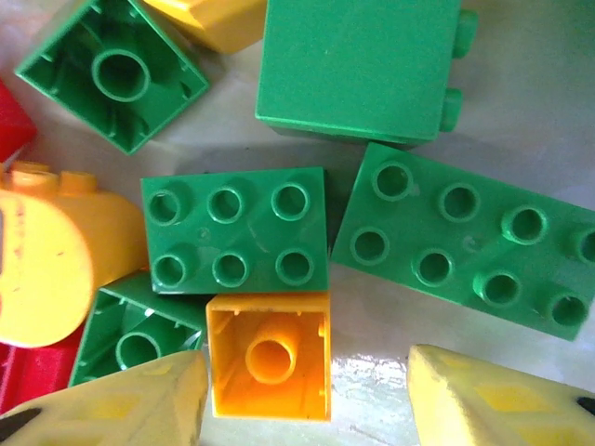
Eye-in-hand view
Taking horizontal pixel position as a number rising toward the right, does the green brick at (496,248) score lower than the orange lego at (270,339)?
[1] yes
[2] no
-> [2]
If a robot correctly reported which side of the green brick at (496,248) the orange lego at (270,339) is on, what did it report, right or left?
[1] left
[2] right
-> [1]
